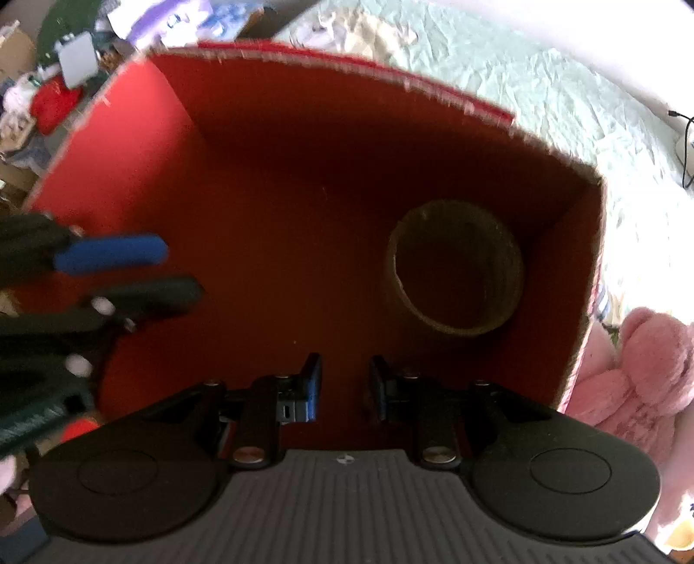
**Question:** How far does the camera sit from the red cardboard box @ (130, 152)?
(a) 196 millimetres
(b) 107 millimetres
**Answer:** (a) 196 millimetres

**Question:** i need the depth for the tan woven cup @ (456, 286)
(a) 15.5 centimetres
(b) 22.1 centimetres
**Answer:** (b) 22.1 centimetres

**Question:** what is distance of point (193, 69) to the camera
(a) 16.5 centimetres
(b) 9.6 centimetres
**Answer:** (a) 16.5 centimetres

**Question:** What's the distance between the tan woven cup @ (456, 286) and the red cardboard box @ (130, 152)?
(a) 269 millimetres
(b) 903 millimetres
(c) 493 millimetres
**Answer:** (a) 269 millimetres

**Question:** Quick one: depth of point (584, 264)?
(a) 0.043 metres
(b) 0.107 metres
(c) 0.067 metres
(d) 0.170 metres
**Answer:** (b) 0.107 metres

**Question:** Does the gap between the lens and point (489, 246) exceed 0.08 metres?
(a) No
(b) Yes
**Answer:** (b) Yes

